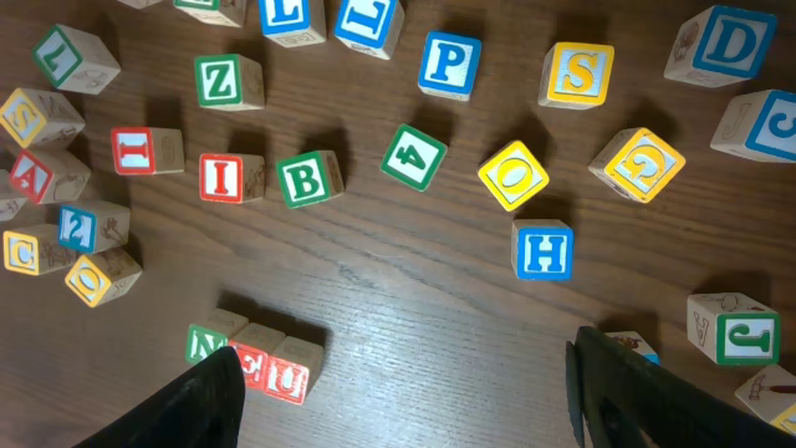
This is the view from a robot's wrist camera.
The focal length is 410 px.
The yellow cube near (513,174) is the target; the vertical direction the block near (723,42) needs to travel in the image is down.
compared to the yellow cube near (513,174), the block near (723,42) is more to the right in this shot.
